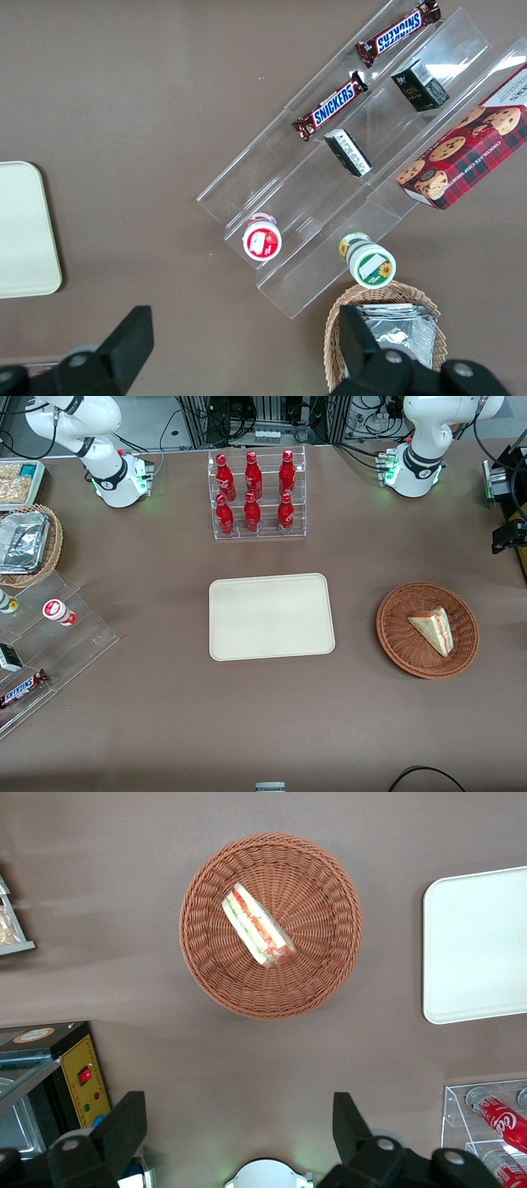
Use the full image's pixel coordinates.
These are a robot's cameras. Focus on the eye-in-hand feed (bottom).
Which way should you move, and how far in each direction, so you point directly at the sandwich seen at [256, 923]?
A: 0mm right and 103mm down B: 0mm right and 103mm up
B
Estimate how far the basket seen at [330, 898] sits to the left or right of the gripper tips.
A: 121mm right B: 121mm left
A
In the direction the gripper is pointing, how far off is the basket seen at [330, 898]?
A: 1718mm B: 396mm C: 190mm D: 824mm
B
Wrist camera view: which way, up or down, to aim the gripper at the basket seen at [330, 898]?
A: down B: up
B
